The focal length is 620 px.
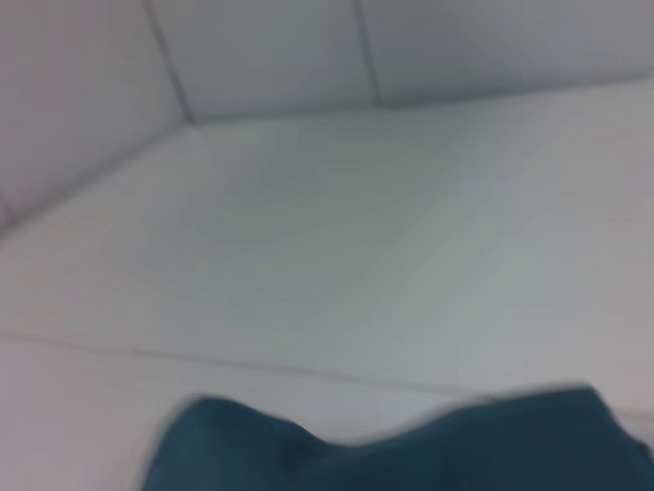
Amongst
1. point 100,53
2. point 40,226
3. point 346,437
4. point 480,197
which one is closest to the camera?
point 346,437

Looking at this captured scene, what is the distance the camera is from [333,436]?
0.37m

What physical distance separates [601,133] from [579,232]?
0.23 m

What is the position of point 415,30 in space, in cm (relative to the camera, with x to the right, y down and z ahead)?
(11.8, -31.1, 88.7)

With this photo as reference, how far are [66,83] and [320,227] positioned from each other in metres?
0.55

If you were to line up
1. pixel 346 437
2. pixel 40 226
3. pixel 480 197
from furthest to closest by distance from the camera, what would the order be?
1. pixel 40 226
2. pixel 480 197
3. pixel 346 437

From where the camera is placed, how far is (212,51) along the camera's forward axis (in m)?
1.08

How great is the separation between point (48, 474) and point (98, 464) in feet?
0.11

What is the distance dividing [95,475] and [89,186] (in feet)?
2.27

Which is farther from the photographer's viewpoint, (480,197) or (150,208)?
(150,208)

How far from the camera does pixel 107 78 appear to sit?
1012mm

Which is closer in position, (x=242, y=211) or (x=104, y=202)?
(x=242, y=211)

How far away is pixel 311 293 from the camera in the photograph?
0.53m

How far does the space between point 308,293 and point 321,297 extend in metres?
0.02

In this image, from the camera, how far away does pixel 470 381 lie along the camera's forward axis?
0.39 meters

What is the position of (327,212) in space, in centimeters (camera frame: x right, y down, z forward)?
(-0.5, -4.0, 67.7)

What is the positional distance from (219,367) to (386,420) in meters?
0.15

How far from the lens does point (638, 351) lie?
37.5cm

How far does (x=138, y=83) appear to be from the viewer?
1.06 metres

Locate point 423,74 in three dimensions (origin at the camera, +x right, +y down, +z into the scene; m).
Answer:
(0.133, -0.255, 0.912)

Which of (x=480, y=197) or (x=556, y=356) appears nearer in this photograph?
(x=556, y=356)

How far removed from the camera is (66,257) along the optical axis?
29.17 inches

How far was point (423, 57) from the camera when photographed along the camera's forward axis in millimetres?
900
